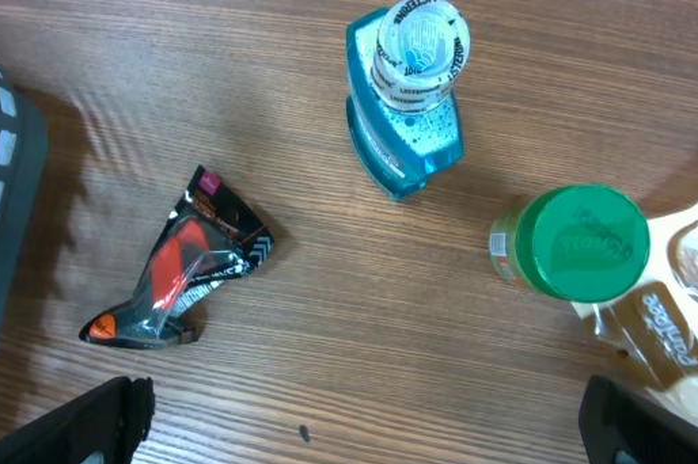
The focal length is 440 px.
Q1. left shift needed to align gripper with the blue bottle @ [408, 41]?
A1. no

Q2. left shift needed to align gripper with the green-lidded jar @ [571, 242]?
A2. no

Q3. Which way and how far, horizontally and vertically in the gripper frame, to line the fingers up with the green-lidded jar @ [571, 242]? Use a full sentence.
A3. The in-plane displacement from the gripper axis to the green-lidded jar @ [571, 242] amounts to 11.3 cm right and 3.0 cm down.

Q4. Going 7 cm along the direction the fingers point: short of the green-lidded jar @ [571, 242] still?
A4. yes

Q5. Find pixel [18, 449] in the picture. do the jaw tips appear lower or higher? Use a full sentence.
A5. In the picture, the jaw tips appear higher than pixel [18, 449].

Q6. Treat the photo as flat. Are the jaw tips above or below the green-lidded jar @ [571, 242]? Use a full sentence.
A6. The jaw tips appear below the green-lidded jar @ [571, 242] in the photo.

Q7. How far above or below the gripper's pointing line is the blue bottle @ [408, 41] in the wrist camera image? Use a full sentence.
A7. In end-effector coordinates, the vertical delta from the gripper's pointing axis to the blue bottle @ [408, 41] is 6.9 cm up.

